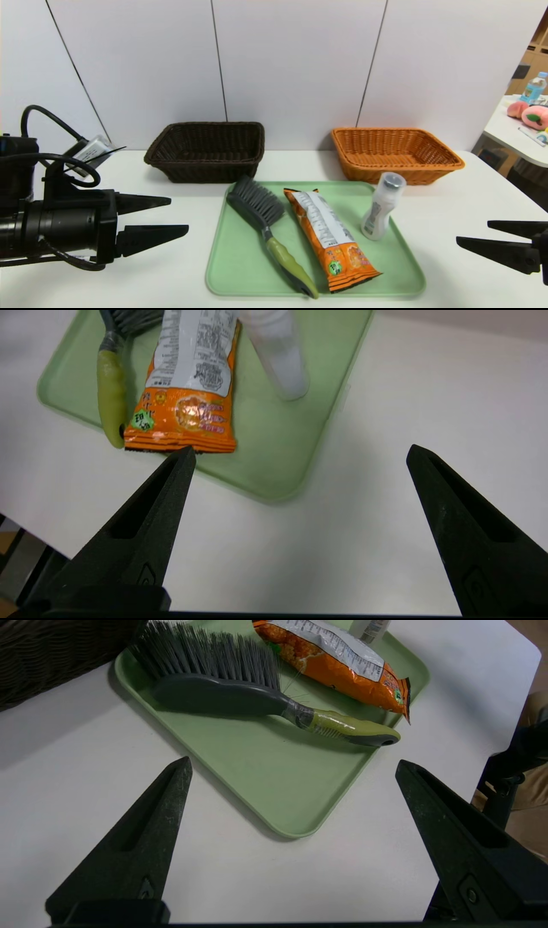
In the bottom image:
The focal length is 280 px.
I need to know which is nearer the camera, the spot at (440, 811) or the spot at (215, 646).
The spot at (440, 811)
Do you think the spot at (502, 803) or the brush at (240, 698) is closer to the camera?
The brush at (240, 698)
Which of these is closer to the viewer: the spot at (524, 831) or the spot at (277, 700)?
The spot at (277, 700)
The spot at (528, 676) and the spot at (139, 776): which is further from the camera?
The spot at (528, 676)
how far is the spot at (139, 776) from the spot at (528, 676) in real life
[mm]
Approximately 728 millimeters
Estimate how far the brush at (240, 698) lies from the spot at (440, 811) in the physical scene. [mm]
Approximately 219 millimeters
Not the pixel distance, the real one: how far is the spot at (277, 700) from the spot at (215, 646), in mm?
Approximately 79 millimeters
